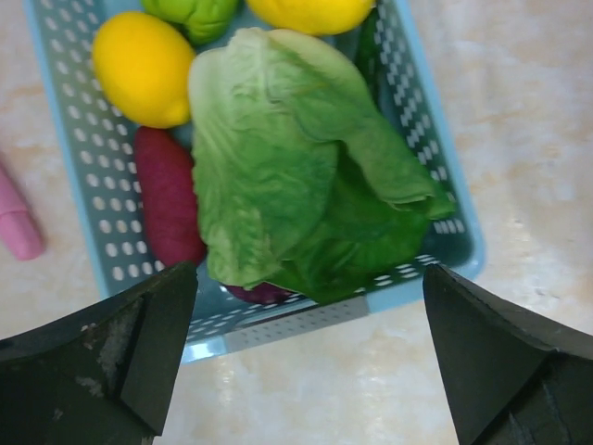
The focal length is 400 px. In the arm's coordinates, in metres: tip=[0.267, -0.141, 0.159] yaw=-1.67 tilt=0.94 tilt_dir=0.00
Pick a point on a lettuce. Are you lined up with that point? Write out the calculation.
Lettuce: pixel (321, 197)
Where the gripper would land, going straight down: (321, 267)
Error right in the image ≈ 0.003 m
Error up in the image ≈ 0.032 m
Image right, in the arm's axes = (cos(yaw), sin(yaw)) = (cos(-1.67), sin(-1.67)) = (-0.099, -0.995)
Image up, in the arm's axes = (-sin(yaw), cos(yaw)) = (0.995, -0.099)
Move = error right * image right + error up * image up = 0.003 * (-0.099, -0.995) + 0.032 * (0.995, -0.099) = (0.032, -0.006) m
Target = tip + move = (0.267, -0.141) + (0.032, -0.006) = (0.299, -0.147) m
Length of the move = sqrt(0.032^2 + (-0.006)^2) = 0.033 m
Lined up (within 0.02 m)? 0.033 >= 0.02, so no
